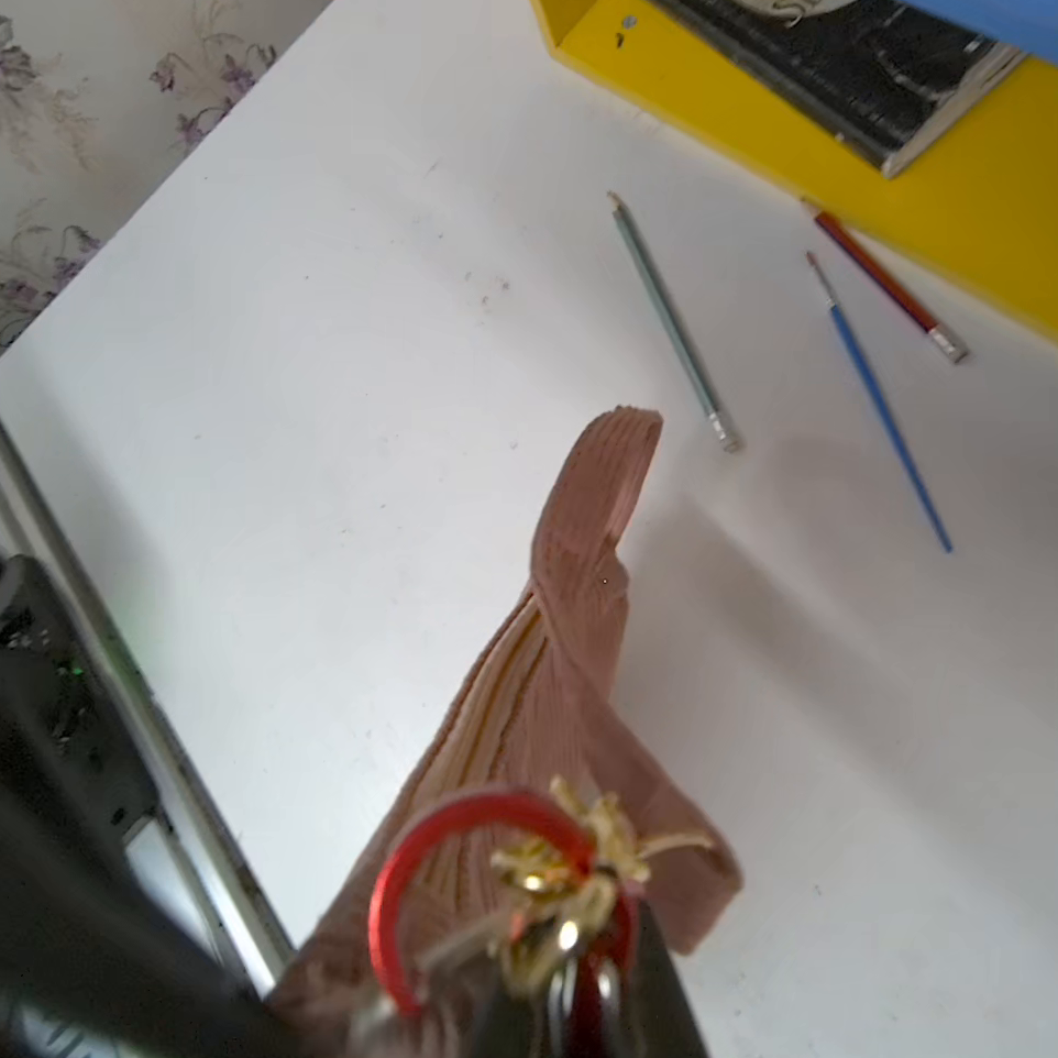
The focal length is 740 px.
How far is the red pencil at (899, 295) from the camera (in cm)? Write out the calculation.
Real size ≈ 10.4 cm
Opposite edges: (817, 213), (963, 359)
Size in the image = √((963 - 817)² + (359 - 213)²) = 206 px
Depth = focal length × real size / size in the image = 740 × 10.4 / 206 = 37.4 cm
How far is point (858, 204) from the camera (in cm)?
38.0
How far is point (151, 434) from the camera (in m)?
0.492
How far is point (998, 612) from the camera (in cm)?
31.8
